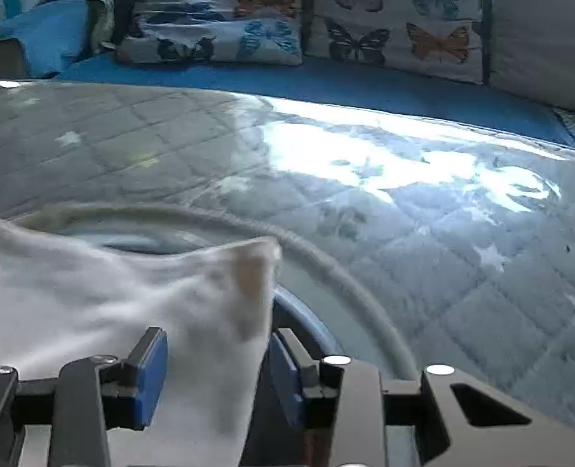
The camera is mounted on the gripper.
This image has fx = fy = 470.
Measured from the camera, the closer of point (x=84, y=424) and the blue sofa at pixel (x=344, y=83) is point (x=84, y=424).
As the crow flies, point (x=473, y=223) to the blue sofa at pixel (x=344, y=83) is 1116 mm.
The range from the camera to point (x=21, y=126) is 381 mm.
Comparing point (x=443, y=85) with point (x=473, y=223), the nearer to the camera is point (x=473, y=223).
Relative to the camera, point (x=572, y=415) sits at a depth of 192 mm.
